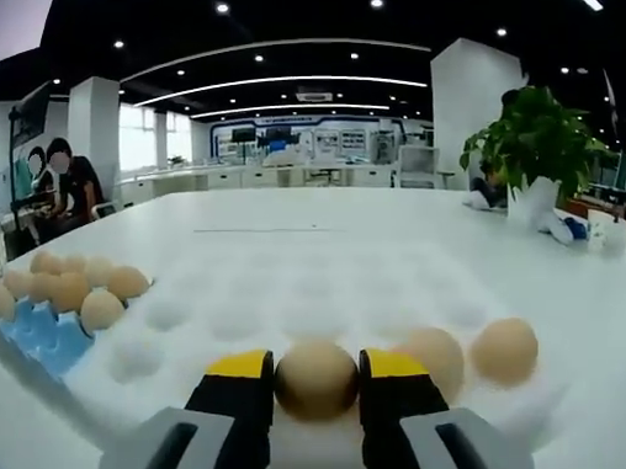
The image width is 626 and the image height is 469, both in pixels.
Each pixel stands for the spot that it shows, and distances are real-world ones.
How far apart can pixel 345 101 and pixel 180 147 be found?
12.628 ft

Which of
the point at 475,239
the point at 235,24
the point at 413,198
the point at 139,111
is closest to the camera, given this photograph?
the point at 475,239

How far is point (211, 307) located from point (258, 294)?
0.133 ft

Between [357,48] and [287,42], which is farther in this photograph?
[357,48]

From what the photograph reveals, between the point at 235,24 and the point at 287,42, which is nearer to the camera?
the point at 235,24

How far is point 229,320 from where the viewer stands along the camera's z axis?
0.546 feet

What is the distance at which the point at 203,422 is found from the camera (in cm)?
5.1

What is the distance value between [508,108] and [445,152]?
10.811 feet

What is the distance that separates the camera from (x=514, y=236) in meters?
0.408

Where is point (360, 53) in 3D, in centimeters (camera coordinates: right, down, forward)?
(82.9, -319.6, 373.4)

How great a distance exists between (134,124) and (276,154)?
4006 millimetres

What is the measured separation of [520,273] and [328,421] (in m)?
0.325

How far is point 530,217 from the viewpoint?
0.454 m

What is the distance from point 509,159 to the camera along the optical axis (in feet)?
1.402

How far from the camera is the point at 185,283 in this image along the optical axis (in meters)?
0.211

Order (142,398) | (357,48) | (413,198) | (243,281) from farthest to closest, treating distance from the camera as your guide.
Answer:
(357,48), (413,198), (243,281), (142,398)

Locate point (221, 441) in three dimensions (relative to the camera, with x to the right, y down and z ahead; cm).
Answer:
(-2.2, 5.1, 4.6)

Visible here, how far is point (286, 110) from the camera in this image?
529.9cm

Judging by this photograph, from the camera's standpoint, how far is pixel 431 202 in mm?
742

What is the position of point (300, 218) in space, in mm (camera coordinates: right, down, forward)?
(-28, -34, 554)

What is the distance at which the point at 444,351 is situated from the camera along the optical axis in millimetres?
97

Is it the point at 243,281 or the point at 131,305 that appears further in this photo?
the point at 243,281

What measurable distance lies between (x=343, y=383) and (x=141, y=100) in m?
6.278
